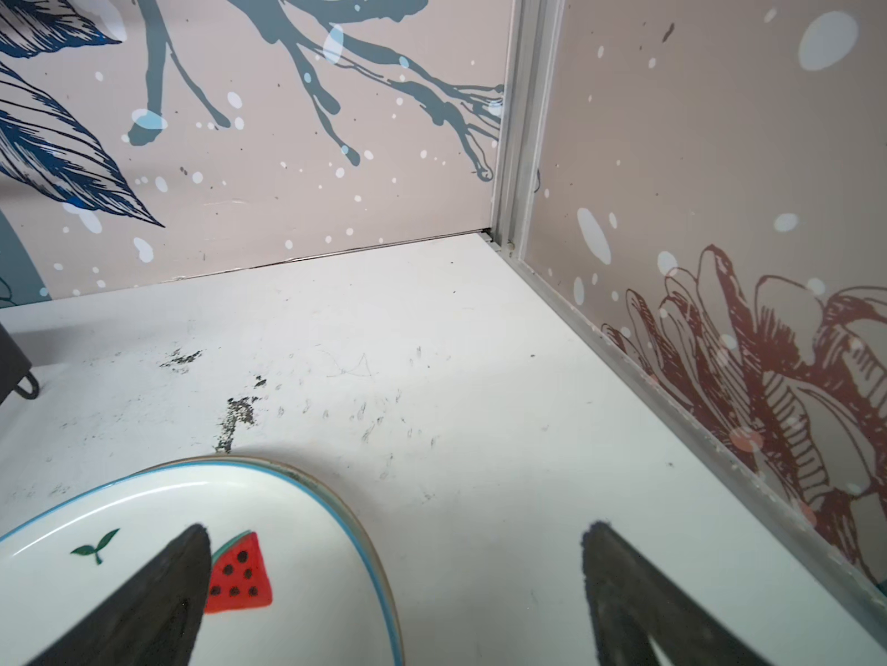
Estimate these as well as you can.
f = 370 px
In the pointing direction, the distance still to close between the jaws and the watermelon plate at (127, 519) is 2.6 inches.
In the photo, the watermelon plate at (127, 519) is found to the left of the gripper.
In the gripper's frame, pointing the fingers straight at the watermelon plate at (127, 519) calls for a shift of 5.3 inches to the left and 3.0 inches down.
